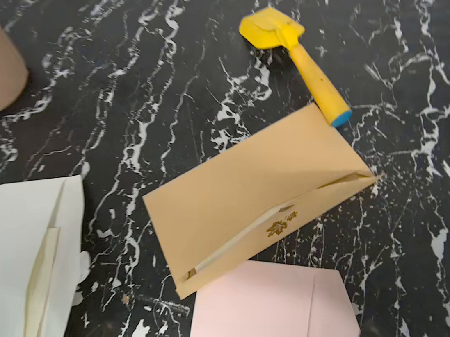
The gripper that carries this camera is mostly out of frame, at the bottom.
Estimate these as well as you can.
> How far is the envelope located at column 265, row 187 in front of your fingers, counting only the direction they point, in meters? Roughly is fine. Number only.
0.19
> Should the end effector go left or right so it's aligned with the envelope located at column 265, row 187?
right
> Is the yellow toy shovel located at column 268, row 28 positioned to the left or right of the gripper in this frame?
right
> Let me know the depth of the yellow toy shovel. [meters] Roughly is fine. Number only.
0.34
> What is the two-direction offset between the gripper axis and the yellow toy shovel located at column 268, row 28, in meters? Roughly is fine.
0.03 right; 0.09 up
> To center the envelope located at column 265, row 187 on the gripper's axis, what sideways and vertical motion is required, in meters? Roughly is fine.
0.03 right; 0.05 down
